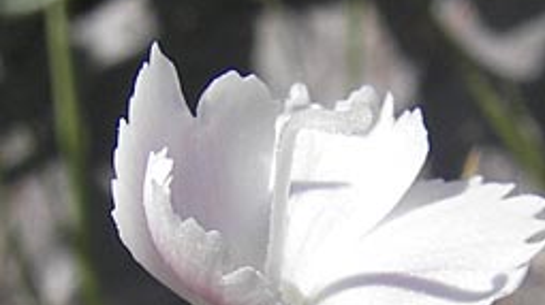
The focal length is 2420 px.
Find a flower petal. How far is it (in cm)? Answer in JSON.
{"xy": [135, 150], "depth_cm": 11.2}
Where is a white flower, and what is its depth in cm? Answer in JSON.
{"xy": [306, 212], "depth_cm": 12.0}
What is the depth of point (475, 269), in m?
0.114
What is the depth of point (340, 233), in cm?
11.9
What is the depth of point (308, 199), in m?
0.120
